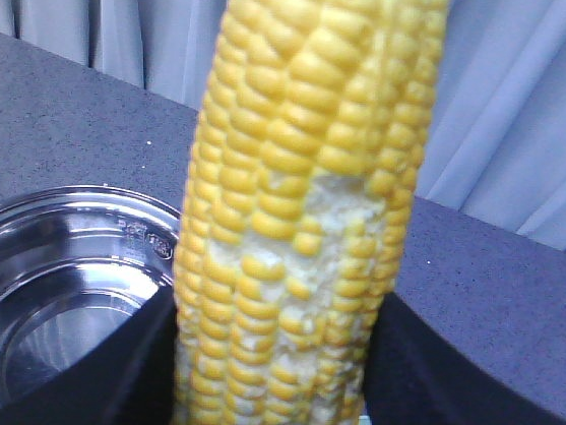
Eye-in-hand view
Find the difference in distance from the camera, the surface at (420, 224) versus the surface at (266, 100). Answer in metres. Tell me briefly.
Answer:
Looks like 0.567 m.
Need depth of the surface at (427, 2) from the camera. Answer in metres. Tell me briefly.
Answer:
0.080 m from the camera.
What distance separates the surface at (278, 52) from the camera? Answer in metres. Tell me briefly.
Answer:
About 0.079 m from the camera.
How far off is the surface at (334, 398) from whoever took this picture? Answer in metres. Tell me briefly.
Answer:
0.106 m.
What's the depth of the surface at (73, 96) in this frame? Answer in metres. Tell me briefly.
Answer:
Looks like 0.669 m.
